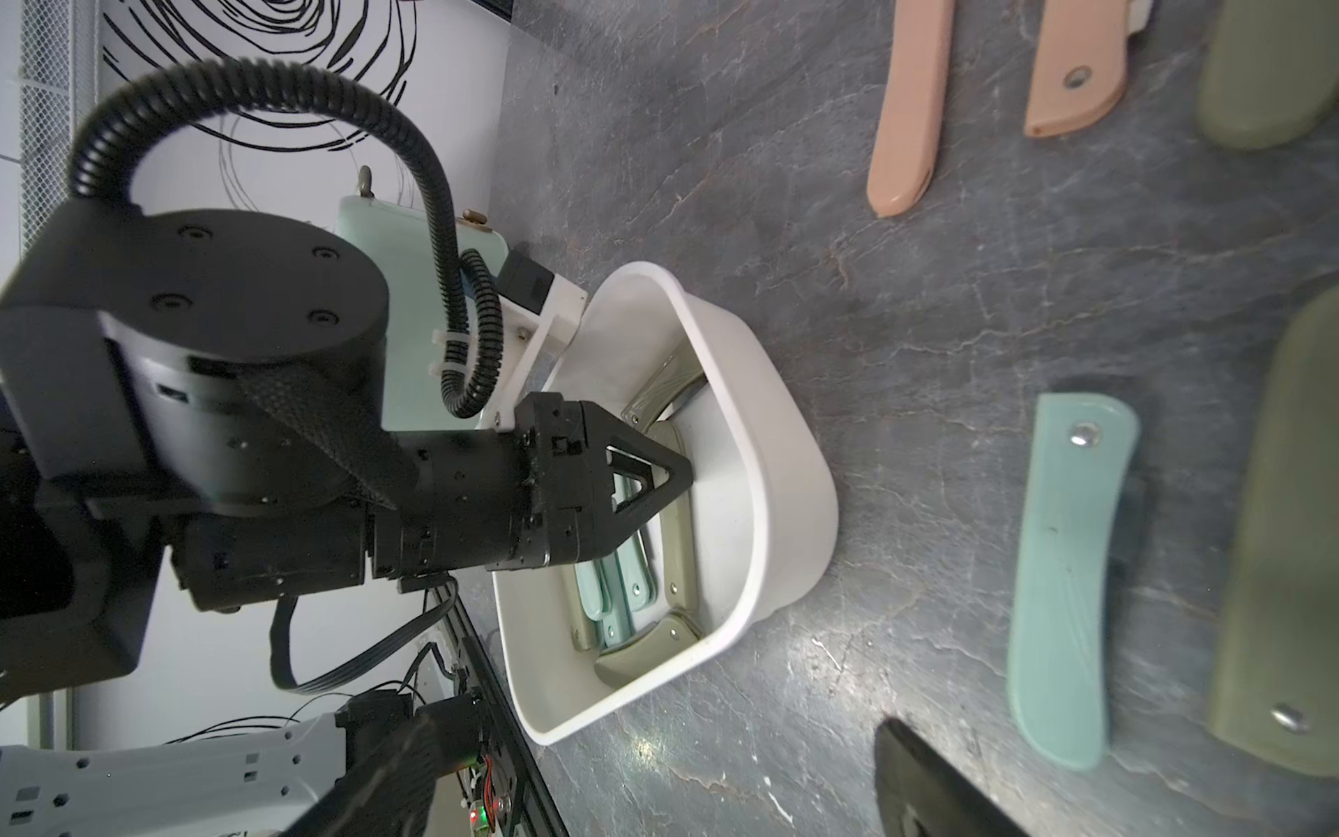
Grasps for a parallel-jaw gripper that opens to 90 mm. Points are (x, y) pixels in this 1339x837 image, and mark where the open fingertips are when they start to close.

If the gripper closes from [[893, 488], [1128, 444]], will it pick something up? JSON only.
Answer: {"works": false, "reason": "finger_hits_object"}

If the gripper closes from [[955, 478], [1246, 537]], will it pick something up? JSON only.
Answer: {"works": true}

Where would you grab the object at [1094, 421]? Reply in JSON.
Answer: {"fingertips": [[981, 550], [1172, 598]]}

